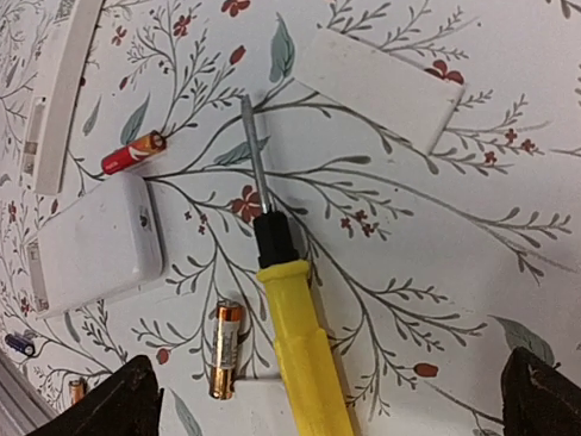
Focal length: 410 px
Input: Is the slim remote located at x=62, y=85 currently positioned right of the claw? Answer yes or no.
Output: No
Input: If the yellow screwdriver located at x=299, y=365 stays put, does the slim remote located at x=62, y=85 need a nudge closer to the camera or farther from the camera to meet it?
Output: Closer
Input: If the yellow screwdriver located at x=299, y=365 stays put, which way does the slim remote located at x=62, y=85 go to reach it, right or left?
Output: Right
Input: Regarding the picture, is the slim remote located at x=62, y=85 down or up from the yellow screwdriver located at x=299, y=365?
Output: Up
